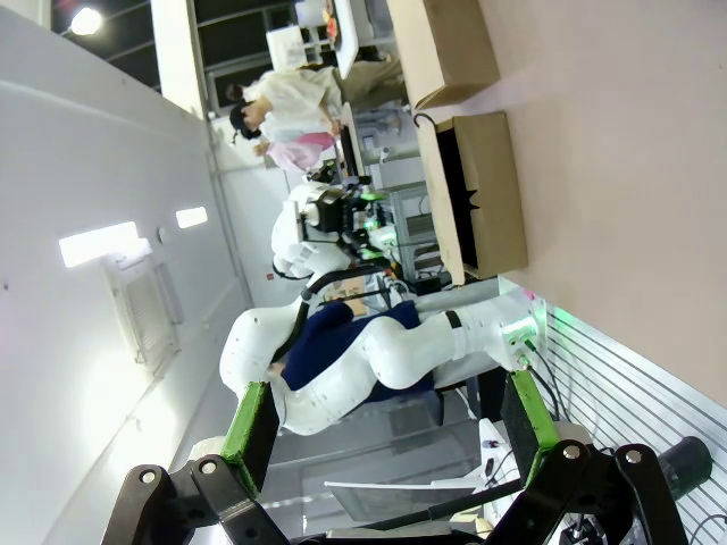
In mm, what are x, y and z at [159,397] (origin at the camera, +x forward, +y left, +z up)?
(2679, 1476, -845)

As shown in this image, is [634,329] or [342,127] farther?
[342,127]

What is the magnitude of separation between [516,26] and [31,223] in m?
2.29

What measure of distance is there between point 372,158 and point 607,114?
2128mm

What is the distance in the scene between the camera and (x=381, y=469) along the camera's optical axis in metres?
3.74

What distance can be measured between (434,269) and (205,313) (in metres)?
2.73

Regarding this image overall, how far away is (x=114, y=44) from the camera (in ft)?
15.64

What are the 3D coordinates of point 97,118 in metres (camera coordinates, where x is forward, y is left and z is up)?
(2.499, 2.001, 1.223)

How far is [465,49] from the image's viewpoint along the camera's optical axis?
1.706 ft

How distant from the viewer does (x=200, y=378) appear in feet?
11.71

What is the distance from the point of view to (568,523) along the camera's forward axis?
67.7 centimetres

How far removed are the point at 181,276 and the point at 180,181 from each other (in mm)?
1270

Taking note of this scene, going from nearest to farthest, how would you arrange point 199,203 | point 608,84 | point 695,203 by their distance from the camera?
point 695,203
point 608,84
point 199,203

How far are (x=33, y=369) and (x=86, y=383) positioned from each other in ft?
1.44

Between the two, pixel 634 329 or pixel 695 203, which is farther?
pixel 634 329

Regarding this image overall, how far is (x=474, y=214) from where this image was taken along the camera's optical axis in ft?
1.97

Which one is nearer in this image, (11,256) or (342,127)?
(11,256)

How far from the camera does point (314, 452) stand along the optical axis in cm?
412.6

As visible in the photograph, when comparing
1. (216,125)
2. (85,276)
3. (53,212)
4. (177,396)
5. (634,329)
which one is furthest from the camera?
(216,125)

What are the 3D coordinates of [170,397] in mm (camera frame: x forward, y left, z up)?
(2873, 1480, -897)

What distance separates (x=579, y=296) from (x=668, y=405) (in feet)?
0.82

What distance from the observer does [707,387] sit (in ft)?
0.91

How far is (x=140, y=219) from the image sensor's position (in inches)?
121.30
